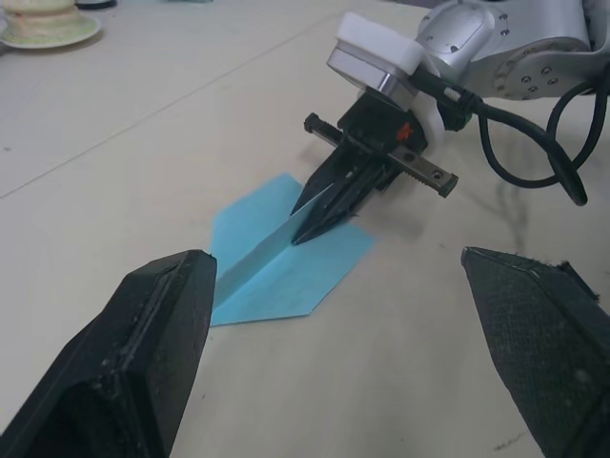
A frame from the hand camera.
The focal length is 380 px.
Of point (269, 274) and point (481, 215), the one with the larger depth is point (481, 215).
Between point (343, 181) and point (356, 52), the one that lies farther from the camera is point (343, 181).
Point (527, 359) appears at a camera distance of 7.3 cm.
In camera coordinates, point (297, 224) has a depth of 23.9 cm.
